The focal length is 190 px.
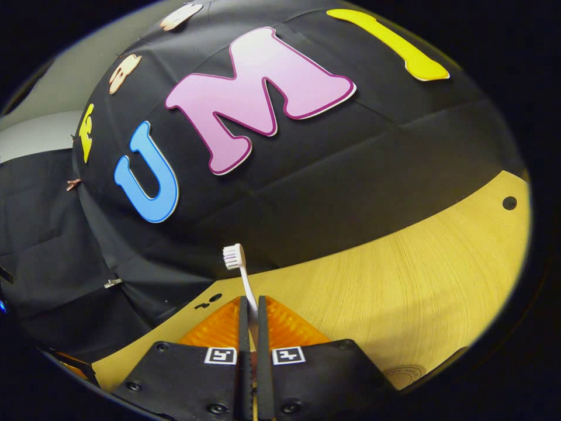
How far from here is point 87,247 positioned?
584 millimetres

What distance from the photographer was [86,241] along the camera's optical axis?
0.593 meters

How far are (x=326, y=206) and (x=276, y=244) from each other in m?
0.166

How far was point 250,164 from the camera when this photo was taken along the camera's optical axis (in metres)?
0.366

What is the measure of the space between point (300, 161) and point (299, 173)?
0.028 meters

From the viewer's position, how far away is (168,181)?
1.407 feet

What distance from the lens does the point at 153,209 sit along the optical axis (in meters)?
0.492

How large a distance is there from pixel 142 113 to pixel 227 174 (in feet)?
1.146

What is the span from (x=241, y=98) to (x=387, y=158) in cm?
30.5

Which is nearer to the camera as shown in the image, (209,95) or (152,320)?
(209,95)

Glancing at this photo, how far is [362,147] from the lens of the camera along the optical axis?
1.013 feet

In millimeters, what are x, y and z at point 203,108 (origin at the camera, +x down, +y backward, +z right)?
(-251, -323, -151)

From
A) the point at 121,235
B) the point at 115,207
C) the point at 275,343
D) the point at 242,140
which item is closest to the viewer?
the point at 275,343

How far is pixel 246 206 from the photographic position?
418 millimetres

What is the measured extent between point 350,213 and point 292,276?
8.31 inches

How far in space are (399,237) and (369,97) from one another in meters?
0.313

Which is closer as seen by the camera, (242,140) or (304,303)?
(304,303)

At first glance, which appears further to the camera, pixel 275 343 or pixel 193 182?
pixel 193 182

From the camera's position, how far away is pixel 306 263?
0.462m

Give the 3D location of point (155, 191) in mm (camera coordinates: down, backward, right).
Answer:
(-67, -458, -360)

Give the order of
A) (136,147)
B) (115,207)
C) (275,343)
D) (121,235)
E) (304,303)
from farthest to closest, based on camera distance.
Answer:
(121,235) > (115,207) > (136,147) > (304,303) > (275,343)

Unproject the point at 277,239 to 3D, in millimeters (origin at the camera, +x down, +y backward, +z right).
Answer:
(79, -449, -5)

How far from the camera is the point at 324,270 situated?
38.3cm
